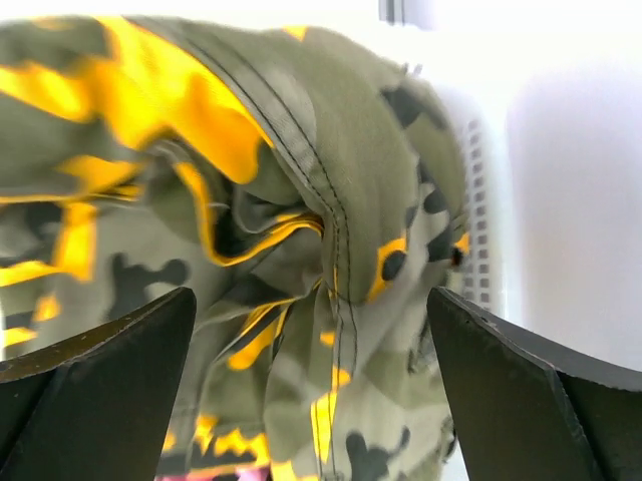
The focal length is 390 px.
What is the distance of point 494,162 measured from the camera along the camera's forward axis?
0.276 m

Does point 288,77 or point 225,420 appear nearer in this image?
point 288,77

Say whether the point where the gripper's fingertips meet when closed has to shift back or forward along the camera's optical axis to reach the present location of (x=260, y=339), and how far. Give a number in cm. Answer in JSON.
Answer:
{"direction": "forward", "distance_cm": 5.3}

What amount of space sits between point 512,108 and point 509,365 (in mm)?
235

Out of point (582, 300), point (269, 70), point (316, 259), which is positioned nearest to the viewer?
point (269, 70)

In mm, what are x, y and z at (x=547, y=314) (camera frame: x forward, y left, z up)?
(248, -144, -45)

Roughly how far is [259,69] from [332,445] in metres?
0.174

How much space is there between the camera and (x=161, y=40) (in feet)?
0.334

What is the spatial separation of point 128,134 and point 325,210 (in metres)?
0.075

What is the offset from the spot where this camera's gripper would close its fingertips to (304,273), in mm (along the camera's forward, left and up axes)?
(35, 4, 7)

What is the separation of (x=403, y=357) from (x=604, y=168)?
147 millimetres

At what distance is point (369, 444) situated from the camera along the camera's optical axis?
7.71 inches

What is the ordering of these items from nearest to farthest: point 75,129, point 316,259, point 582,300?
point 75,129
point 316,259
point 582,300

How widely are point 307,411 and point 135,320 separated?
0.362 ft

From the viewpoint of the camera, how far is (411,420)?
20.1 cm

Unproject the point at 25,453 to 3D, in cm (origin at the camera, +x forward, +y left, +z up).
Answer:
(6.4, 4.8, -3.4)

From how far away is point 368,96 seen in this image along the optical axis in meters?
0.142

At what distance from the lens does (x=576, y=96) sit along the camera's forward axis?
0.729 ft

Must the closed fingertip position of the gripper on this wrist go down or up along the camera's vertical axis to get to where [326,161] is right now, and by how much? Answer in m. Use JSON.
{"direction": "up", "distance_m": 0.046}

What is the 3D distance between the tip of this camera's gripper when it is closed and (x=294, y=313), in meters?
0.043

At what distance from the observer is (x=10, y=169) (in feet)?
0.430

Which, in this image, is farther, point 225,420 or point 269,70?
point 225,420

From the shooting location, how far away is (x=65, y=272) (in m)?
0.191

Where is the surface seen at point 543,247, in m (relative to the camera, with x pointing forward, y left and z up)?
(0.249, -0.142, -0.002)

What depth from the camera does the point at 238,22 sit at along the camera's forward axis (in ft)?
1.104

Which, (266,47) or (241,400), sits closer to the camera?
(266,47)
